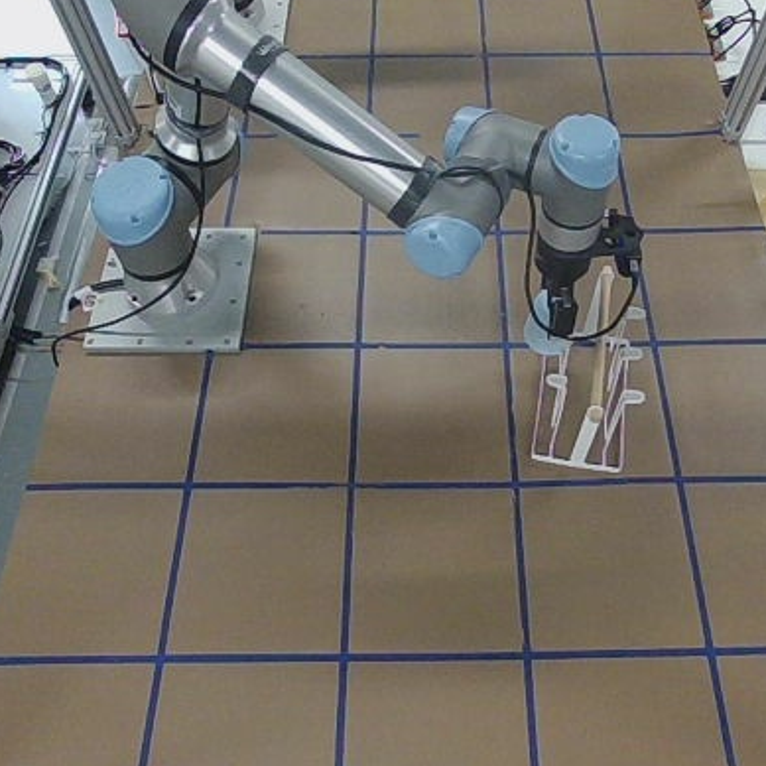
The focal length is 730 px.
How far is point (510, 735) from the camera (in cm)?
89.8
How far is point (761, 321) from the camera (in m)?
1.19
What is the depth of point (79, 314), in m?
1.21
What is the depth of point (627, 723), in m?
0.91
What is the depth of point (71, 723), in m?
0.91
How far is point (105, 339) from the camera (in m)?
1.18
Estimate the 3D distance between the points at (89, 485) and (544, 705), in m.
0.70
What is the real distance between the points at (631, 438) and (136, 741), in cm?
78.1
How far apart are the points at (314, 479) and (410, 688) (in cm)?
31.9
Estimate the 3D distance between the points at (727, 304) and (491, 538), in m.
0.57
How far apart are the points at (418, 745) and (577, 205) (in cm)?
67.4
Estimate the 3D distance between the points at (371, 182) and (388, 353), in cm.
45.4
